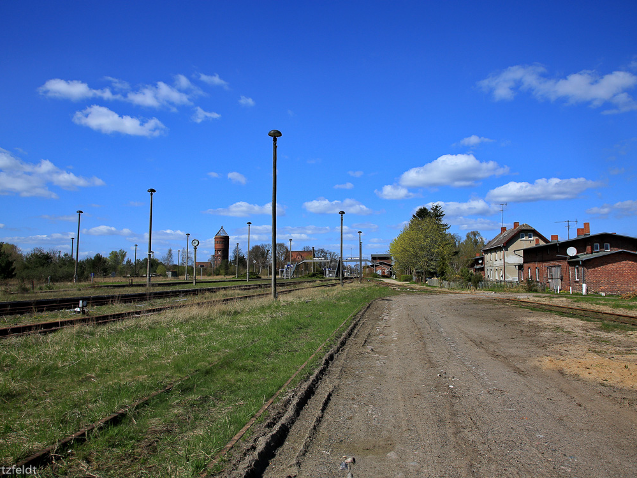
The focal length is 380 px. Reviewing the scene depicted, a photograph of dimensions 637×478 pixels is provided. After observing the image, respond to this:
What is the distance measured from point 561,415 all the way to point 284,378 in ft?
14.0

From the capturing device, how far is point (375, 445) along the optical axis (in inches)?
177

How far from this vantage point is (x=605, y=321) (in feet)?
50.6

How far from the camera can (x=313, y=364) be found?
8067 millimetres

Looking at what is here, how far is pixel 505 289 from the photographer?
40.5m

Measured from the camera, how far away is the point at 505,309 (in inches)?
824

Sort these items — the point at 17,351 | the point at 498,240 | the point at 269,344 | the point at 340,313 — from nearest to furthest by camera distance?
the point at 17,351 < the point at 269,344 < the point at 340,313 < the point at 498,240

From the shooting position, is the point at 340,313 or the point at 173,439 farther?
the point at 340,313

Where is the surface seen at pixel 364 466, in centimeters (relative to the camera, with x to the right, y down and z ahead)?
(48, 238, 400)

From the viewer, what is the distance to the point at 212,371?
23.2 feet

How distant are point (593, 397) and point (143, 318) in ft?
41.0

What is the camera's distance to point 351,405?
5893mm

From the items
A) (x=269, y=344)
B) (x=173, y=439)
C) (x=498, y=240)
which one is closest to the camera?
(x=173, y=439)

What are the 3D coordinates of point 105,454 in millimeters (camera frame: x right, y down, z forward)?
(-2210, 2232, 3906)

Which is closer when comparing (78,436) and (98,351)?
(78,436)

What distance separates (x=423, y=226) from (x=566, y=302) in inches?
1572

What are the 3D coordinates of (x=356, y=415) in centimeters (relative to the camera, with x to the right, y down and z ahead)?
(54, 253, 546)

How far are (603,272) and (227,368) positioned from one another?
37.1 meters

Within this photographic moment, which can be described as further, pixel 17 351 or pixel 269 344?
pixel 269 344

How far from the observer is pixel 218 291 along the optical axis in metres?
28.5

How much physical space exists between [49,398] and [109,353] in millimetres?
2642

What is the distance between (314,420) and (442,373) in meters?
3.40

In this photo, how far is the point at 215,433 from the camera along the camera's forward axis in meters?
4.49
